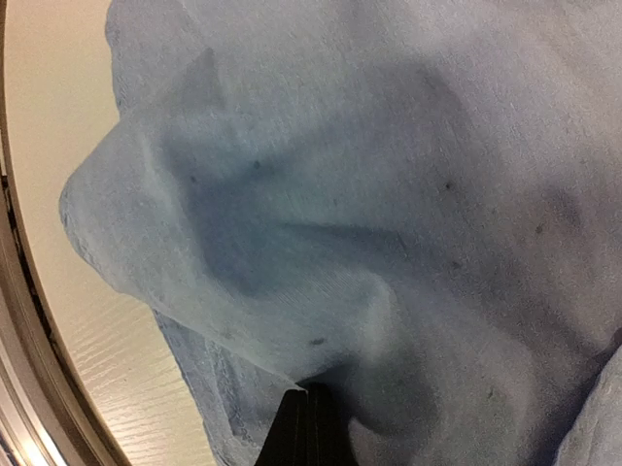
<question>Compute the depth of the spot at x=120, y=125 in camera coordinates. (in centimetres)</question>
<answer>10.2 centimetres</answer>
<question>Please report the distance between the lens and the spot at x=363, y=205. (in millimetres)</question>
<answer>85 millimetres</answer>
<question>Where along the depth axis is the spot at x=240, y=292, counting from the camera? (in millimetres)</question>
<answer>90 millimetres</answer>
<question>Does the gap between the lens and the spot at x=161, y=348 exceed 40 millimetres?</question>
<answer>yes</answer>
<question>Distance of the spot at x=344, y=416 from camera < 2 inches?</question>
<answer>no</answer>
